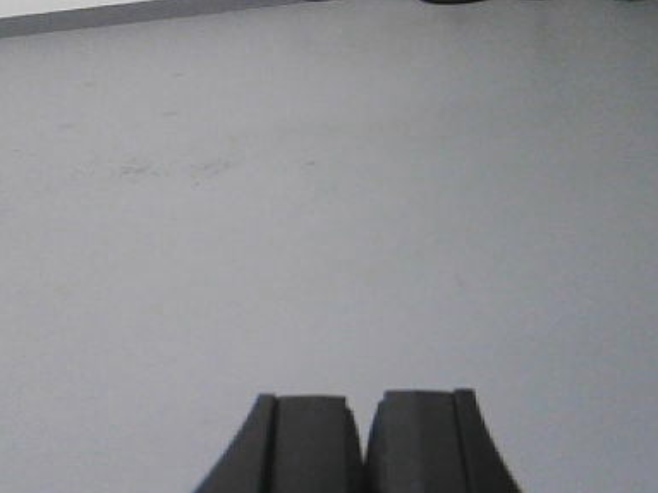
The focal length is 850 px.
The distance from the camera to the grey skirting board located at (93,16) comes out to 4.05 m.
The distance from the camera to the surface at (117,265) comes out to 1.99 m.
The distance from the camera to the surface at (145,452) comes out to 1.42 m.
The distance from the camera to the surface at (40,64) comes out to 3.56 m.
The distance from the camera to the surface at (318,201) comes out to 2.17 m.
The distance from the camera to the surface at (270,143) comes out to 2.55 m.
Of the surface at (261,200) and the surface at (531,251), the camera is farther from the surface at (261,200).
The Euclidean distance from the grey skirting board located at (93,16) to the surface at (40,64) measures 0.60 m.
